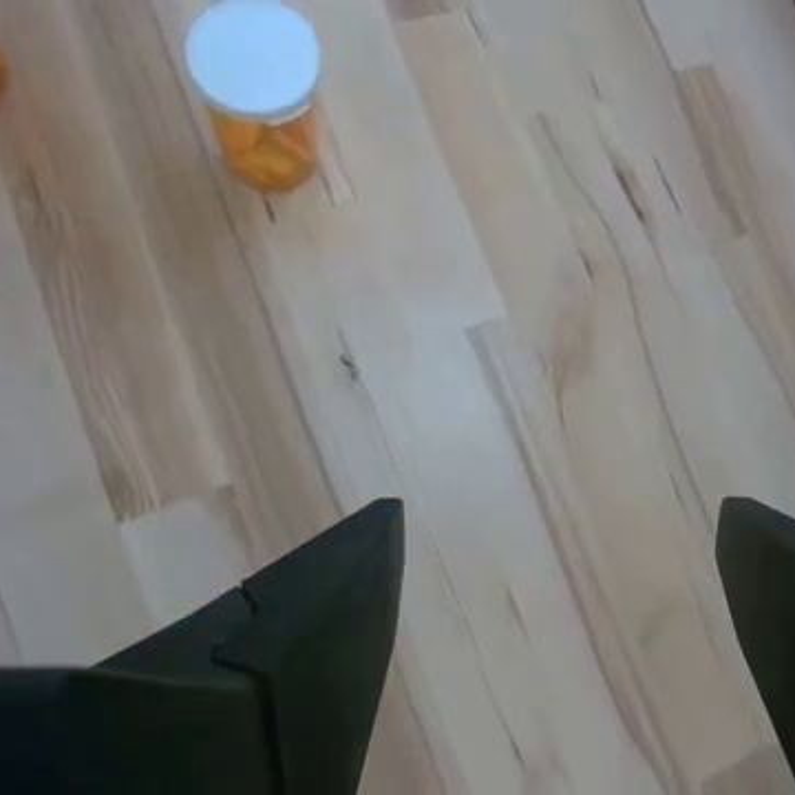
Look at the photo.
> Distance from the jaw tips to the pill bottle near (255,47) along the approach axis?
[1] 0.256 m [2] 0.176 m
2
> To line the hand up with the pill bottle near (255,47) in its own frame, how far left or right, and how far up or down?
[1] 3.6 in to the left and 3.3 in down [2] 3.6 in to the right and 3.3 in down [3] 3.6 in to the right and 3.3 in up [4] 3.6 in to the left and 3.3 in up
4
